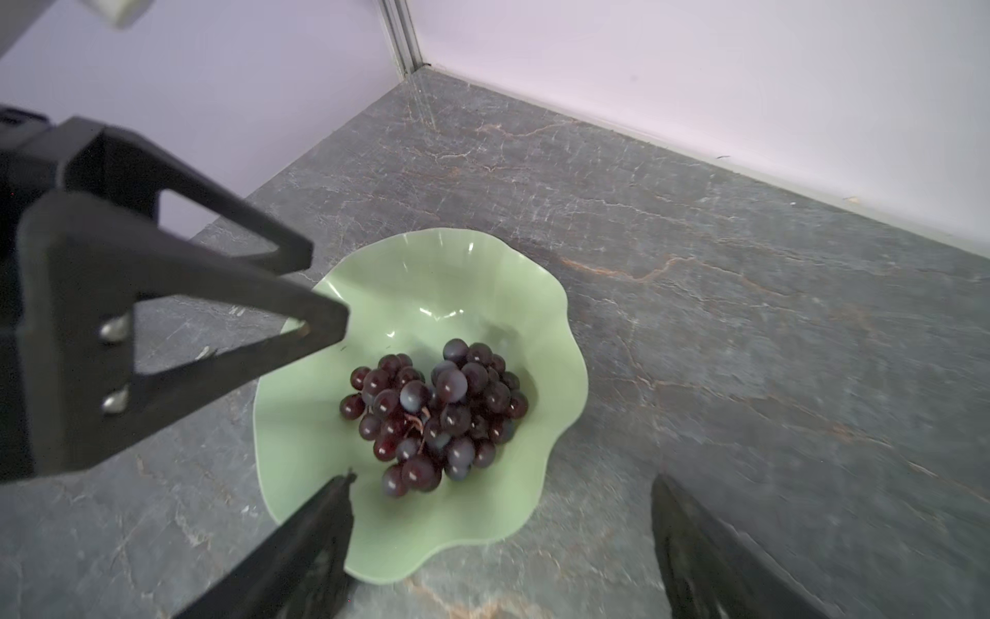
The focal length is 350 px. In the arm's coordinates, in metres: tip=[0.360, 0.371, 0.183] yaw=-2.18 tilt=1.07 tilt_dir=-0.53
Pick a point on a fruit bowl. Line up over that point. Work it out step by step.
Fruit bowl: at (428, 287)
Spot straight below the gripper: (525, 521)
Offset right in the image ≈ -0.080 m
Offset up in the image ≈ 0.171 m
Image right, in the arm's axes = (cos(yaw), sin(yaw)) = (cos(-2.18), sin(-2.18)) = (-0.572, -0.820)
Image up, in the arm's axes = (-sin(yaw), cos(yaw)) = (0.820, -0.572)
Move = offset right × image right + offset up × image up = -0.080 × (-0.572, -0.820) + 0.171 × (0.820, -0.572) = (0.186, -0.032) m
Target = tip + move = (0.360, 0.371) + (0.186, -0.032) = (0.546, 0.339) m
Distance to move = √(0.186² + (-0.032)²) = 0.189 m
Already lined up (within 0.02 m)? 0.189 ≥ 0.02, so no
